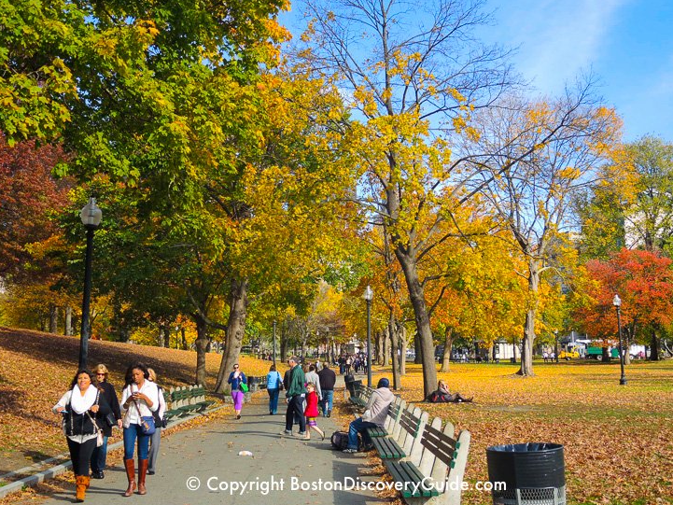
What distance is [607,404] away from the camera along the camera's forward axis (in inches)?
786

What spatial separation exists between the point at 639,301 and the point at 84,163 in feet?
180

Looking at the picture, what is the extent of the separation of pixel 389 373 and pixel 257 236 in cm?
3296

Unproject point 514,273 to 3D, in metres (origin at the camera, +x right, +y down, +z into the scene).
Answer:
(5.69, 0.65, 20.87)

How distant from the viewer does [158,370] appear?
3404 cm

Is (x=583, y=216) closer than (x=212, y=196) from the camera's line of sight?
No

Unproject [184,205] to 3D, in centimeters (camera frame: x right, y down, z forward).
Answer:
(-323, -99, 1401)

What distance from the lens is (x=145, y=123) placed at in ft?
41.1

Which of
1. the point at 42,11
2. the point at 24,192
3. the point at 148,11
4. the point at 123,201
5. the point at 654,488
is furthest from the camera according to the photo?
the point at 24,192

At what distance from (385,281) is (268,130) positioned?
11.7 meters

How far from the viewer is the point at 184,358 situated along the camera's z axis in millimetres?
44625

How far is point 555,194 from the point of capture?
20.5 meters

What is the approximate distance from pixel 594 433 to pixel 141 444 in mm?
9078

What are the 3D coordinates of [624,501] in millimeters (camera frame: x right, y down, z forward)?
(3363, 2905, 7629)

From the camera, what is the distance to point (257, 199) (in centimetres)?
2122

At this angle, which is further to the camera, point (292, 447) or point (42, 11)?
point (292, 447)

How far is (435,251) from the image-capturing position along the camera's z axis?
28.5 m

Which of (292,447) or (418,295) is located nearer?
(292,447)

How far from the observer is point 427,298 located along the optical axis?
3442 cm

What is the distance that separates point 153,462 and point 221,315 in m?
35.2

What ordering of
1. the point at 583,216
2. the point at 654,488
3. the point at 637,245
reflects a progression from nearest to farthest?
the point at 654,488 < the point at 583,216 < the point at 637,245

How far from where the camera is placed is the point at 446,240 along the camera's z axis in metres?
27.6

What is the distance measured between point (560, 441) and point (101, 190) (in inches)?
787
